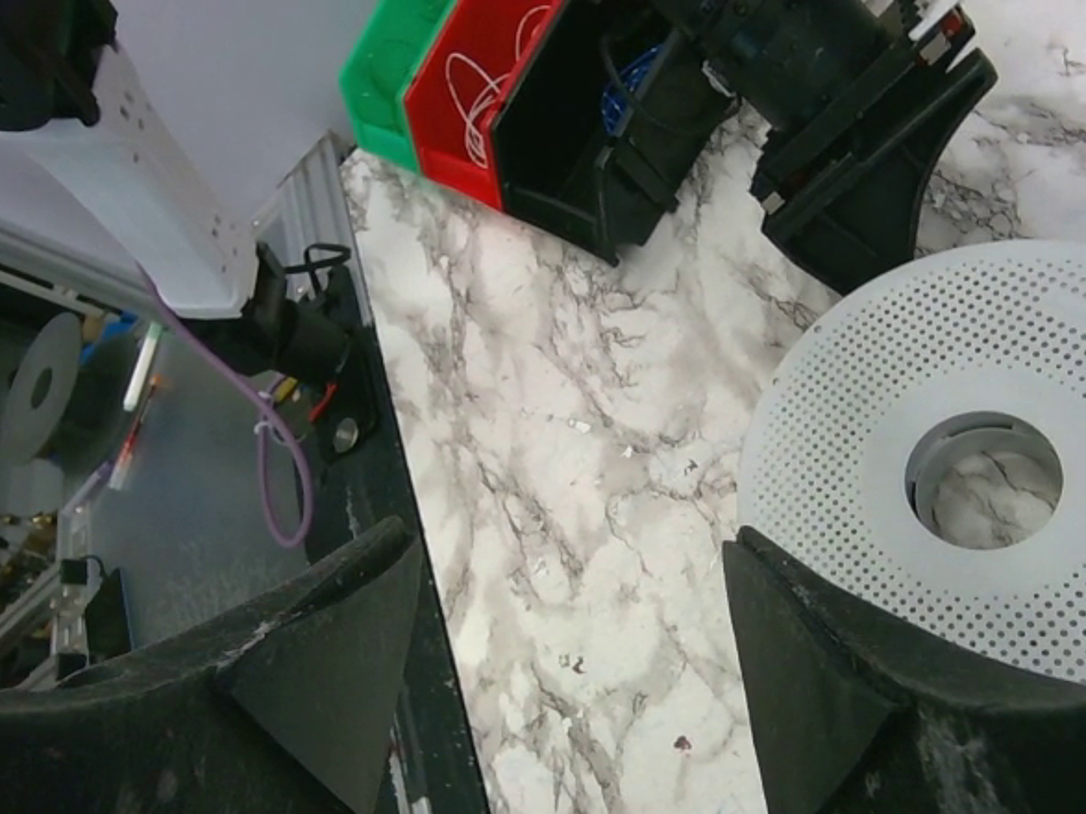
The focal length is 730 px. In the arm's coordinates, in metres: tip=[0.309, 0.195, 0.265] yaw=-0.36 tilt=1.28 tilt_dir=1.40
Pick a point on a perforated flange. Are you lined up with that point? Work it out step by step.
Perforated flange: pixel (1057, 337)
Spot straight below the gripper: (868, 641)
Offset right in the picture ≈ 0.103 m
Offset up in the picture ≈ 0.101 m
Picture right, in the arm's axes = (cos(yaw), sin(yaw)) = (cos(-0.36), sin(-0.36)) = (0.936, -0.352)
Picture up, in the arm's axes = (-sin(yaw), cos(yaw)) = (0.352, 0.936)
Move = offset right × picture right + offset up × picture up = 0.103 × (0.936, -0.352) + 0.101 × (0.352, 0.936) = (0.132, 0.058) m
Goal = tip + move = (0.309, 0.195) + (0.132, 0.058) = (0.441, 0.253) m
Distance to move = √(0.132² + 0.058²) = 0.144 m
Lined up (within 0.02 m)? 0.144 ≥ 0.02, so no
